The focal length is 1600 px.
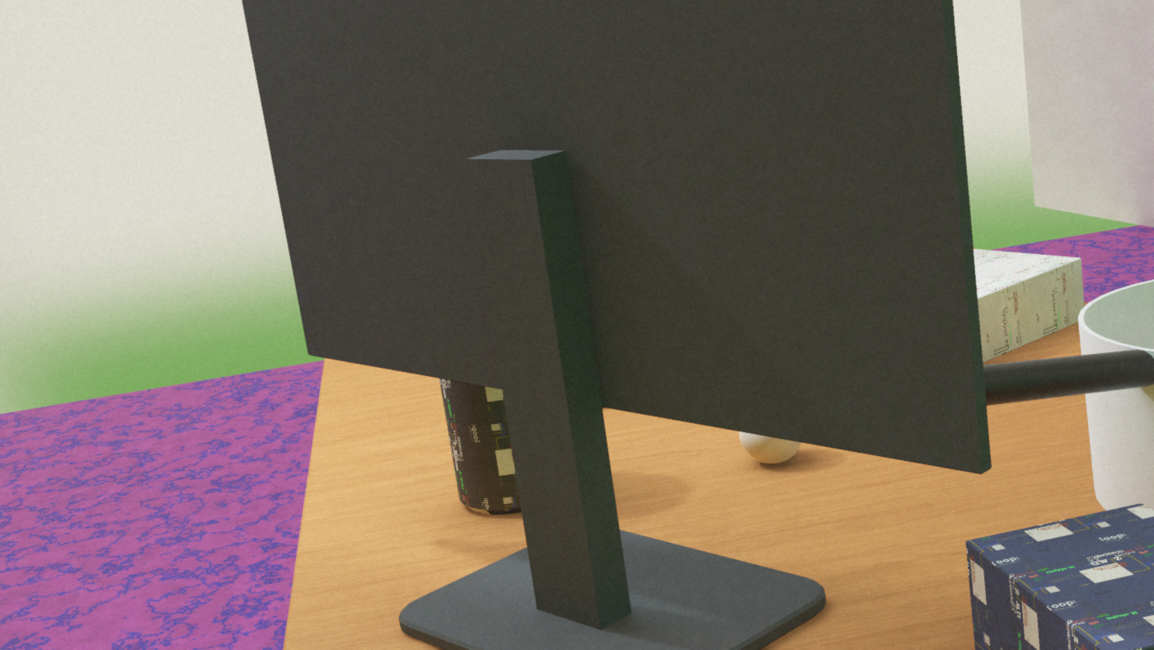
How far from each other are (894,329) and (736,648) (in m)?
0.226

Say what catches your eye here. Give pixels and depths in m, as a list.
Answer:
- monitor (635, 261): 0.842 m

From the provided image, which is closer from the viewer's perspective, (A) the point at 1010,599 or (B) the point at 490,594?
(A) the point at 1010,599

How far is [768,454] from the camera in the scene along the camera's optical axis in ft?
3.746

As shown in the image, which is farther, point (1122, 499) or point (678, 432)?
point (678, 432)

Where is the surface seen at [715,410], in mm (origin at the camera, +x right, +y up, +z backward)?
(72, -44, -827)

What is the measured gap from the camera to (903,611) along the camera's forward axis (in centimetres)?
89.6

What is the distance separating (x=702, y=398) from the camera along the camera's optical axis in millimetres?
832

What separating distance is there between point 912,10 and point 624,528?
49.8 centimetres

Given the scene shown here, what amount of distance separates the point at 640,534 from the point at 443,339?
18.4 cm

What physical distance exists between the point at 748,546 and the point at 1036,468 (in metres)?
0.214

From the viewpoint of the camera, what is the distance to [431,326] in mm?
994

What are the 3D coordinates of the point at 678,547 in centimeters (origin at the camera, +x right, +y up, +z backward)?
(6.4, -14.0, -100.7)

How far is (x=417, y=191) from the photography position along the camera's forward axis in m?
0.967

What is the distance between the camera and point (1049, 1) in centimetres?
603.6

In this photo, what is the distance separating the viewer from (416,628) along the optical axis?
3.104ft

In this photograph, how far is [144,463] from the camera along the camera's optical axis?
15.282 ft

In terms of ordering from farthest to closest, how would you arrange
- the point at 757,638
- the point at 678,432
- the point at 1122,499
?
the point at 678,432 > the point at 1122,499 > the point at 757,638
